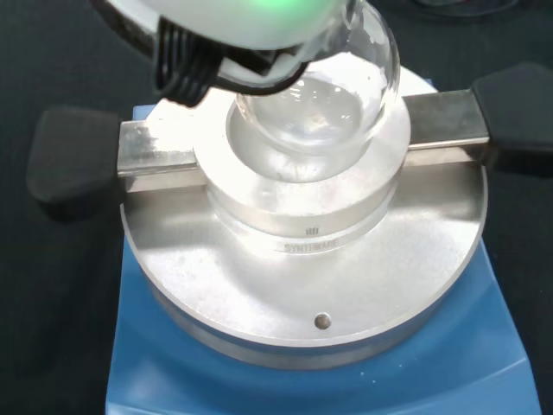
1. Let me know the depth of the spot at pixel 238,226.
19.5 centimetres.
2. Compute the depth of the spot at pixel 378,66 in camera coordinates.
16.4 centimetres.
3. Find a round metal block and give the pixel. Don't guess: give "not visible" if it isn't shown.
303,215
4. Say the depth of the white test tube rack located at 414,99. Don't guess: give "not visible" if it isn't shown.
not visible
